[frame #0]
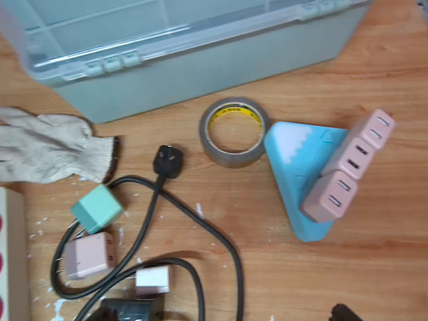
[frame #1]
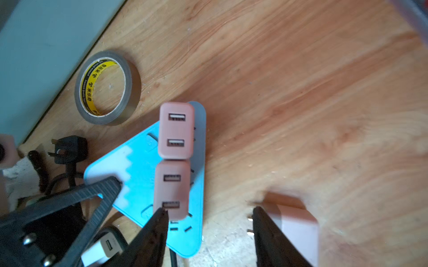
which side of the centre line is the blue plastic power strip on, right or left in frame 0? right
